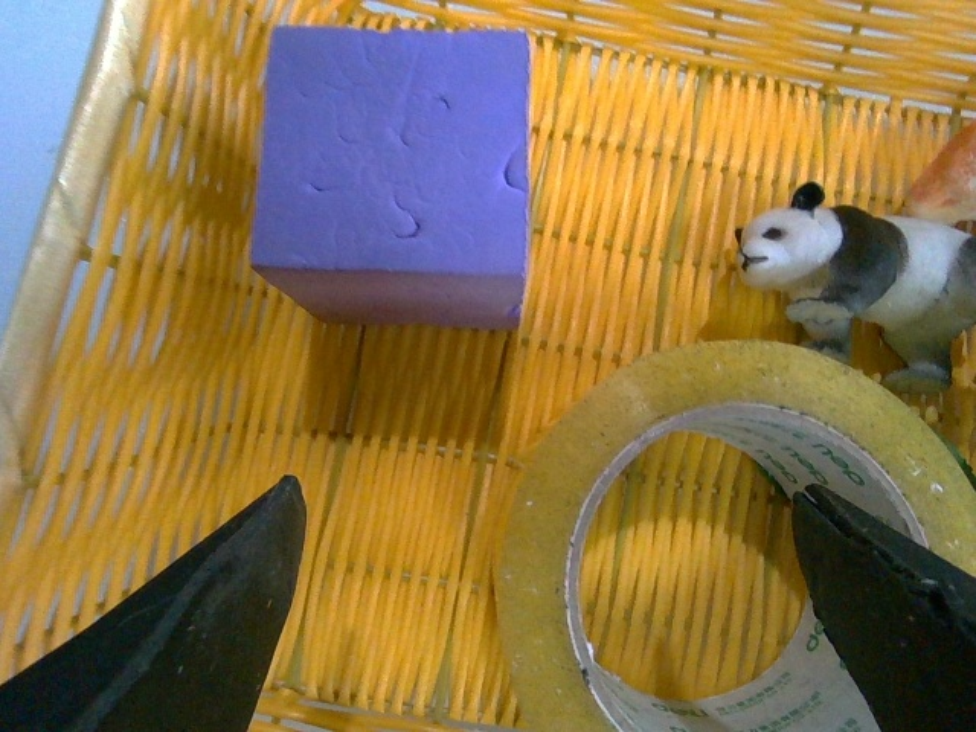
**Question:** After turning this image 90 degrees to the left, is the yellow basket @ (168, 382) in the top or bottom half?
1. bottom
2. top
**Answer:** 1

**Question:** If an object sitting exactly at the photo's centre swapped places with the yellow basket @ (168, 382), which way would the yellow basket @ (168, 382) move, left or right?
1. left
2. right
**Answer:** 2

